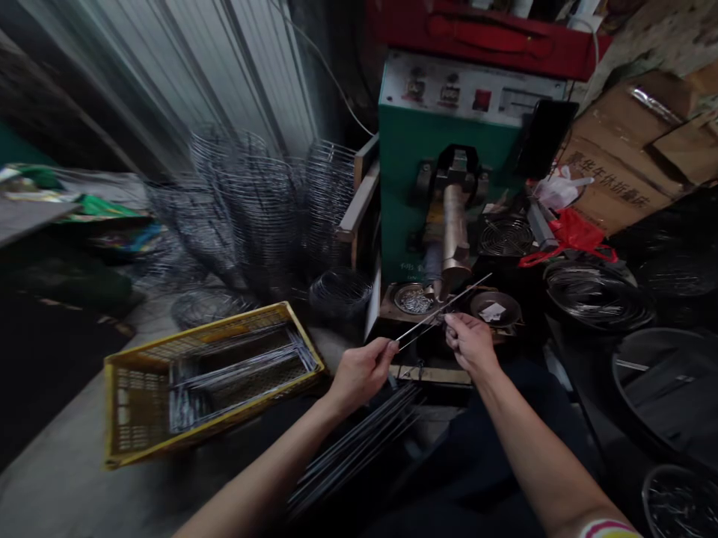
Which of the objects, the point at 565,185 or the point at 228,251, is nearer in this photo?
the point at 565,185

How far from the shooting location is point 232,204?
848mm

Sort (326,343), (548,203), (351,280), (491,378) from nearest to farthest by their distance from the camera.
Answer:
(491,378) < (548,203) < (351,280) < (326,343)

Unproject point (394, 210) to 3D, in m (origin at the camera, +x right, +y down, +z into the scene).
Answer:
(0.101, -0.216, 0.653)

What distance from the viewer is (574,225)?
67.4 centimetres

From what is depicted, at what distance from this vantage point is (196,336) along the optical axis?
3.374ft

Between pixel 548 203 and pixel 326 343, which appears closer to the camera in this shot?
pixel 548 203

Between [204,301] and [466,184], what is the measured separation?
1.183 metres

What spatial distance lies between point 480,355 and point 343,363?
19.1 centimetres

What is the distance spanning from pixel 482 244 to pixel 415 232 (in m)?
0.215

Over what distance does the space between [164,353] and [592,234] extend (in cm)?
163.8

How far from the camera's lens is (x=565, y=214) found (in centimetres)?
70.8

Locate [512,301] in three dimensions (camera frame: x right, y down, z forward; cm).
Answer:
(57.4, 16.4, 76.7)

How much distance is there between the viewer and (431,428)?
80.4cm

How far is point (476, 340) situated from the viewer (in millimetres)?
315

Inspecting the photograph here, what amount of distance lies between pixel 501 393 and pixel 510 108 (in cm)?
64.2

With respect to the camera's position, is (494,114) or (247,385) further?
(247,385)

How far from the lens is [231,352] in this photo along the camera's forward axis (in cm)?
114.8

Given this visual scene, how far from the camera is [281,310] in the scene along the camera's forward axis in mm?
1056

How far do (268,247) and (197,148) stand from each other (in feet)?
1.425

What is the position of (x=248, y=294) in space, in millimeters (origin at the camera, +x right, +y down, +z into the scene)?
(-456, 147, 1244)

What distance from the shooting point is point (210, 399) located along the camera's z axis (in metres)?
1.015

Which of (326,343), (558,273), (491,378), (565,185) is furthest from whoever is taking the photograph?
(326,343)
